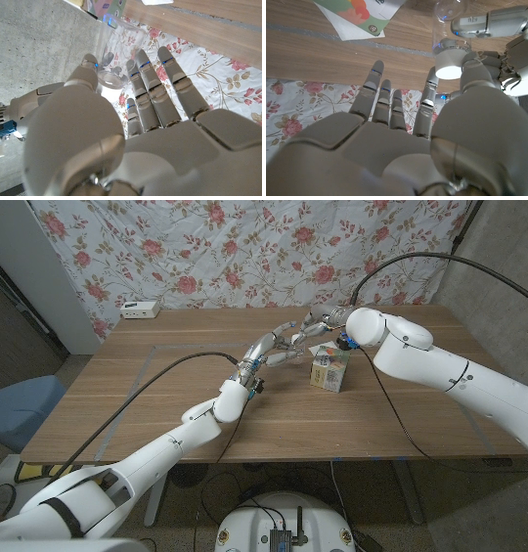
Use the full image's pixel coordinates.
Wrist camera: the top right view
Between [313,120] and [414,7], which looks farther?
[313,120]

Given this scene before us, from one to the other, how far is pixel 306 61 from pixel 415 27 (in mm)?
335

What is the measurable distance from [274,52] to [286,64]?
4.9 cm

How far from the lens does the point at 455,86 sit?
0.596 meters

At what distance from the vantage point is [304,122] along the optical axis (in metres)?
0.497

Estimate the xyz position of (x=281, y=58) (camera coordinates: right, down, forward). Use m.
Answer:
(-0.321, -0.102, 0.393)

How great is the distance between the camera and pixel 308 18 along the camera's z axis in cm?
27.5

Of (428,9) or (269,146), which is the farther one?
(269,146)

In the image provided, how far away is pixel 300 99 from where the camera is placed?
1.692 feet

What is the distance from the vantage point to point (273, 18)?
0.914 ft

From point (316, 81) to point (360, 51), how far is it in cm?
27.9

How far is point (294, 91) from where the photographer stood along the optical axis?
0.518m

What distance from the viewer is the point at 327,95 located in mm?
537

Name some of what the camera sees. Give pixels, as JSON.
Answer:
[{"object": "clear medicine bottle", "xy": [446, 16]}]

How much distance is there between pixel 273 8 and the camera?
261 mm

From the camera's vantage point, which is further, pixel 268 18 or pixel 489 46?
pixel 489 46

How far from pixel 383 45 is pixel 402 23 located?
79mm

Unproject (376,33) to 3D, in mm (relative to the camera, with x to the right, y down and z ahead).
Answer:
(-28, -83, 179)
